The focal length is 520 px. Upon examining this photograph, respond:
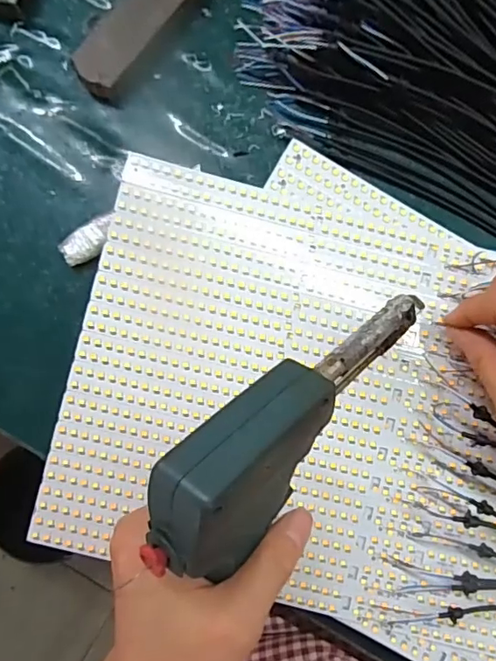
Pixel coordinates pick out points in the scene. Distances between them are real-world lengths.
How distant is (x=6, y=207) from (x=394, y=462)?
303mm

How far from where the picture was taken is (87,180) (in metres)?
0.366

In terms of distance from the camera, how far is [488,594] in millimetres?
286

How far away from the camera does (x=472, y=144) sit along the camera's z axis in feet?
1.163

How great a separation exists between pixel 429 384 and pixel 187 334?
147mm

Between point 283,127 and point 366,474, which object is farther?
point 283,127

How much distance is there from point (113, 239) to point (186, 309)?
0.193 ft

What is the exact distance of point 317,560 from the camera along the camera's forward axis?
289mm

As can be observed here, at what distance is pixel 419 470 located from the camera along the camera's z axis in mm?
296

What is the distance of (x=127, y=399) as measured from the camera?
11.88 inches

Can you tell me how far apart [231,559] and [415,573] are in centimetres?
14.2

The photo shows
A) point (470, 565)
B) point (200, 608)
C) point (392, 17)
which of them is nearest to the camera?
point (200, 608)

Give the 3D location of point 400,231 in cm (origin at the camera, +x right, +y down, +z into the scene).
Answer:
(9.2, -5.6, 31.9)

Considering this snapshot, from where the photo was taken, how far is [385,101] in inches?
14.17

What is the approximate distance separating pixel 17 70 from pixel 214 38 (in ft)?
0.444

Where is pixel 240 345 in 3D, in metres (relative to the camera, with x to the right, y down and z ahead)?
(-0.004, 0.012, 0.307)

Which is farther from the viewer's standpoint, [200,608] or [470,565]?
[470,565]

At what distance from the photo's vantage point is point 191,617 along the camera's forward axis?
0.194 metres

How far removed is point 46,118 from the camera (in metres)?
0.375

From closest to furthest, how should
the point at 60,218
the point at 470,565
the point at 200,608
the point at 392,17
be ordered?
1. the point at 200,608
2. the point at 470,565
3. the point at 392,17
4. the point at 60,218

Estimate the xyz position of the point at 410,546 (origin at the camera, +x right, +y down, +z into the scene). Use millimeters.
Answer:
(96, 130, 290)

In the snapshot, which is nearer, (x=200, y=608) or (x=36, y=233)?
(x=200, y=608)

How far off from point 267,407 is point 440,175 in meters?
0.248
